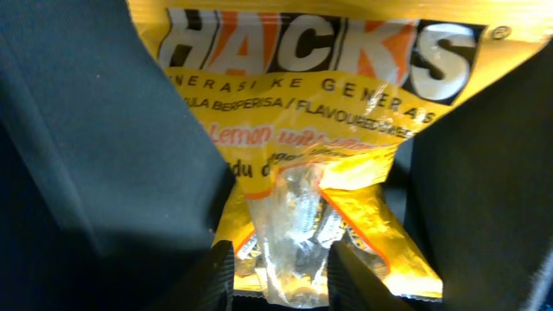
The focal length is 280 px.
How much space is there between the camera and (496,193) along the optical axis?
0.280 feet

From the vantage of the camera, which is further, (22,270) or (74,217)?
(74,217)

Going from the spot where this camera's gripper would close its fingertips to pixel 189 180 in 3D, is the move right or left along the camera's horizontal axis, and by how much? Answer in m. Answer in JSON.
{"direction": "left", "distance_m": 0.044}

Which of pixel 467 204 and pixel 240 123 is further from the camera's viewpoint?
pixel 467 204

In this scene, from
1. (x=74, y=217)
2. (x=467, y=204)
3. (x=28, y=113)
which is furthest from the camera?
(x=74, y=217)

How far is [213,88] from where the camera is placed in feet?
0.24

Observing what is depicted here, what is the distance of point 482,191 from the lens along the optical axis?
91 millimetres

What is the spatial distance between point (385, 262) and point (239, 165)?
0.235ft

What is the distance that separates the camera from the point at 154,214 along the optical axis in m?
0.15

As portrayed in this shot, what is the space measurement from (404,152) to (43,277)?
0.620 feet

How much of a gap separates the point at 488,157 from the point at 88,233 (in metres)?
0.19

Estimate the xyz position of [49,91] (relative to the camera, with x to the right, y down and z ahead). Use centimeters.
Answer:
(-10.0, -2.8, 12.2)

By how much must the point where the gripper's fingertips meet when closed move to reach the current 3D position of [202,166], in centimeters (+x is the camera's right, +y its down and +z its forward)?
(-3.6, -2.9, 4.3)

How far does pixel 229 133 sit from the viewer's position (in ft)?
0.25

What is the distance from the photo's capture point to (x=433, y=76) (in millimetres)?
68

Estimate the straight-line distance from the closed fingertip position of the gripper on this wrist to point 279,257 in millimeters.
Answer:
9

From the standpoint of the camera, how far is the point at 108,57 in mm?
116

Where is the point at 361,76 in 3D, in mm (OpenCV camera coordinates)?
(20, -19, 69)

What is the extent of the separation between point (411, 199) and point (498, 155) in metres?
0.06

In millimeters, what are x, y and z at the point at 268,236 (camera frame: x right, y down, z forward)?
(-4, 28, 97)

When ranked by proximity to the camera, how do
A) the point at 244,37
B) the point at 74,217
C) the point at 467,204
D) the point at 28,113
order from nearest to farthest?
the point at 244,37 < the point at 467,204 < the point at 28,113 < the point at 74,217

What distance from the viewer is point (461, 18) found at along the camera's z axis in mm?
62

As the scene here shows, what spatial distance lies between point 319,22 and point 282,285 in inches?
3.68

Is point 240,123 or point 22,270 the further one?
point 22,270

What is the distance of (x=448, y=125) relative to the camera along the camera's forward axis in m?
0.11

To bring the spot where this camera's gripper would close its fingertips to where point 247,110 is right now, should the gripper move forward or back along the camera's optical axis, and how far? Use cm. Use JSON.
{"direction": "back", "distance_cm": 2.1}

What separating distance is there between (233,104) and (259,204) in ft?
0.11
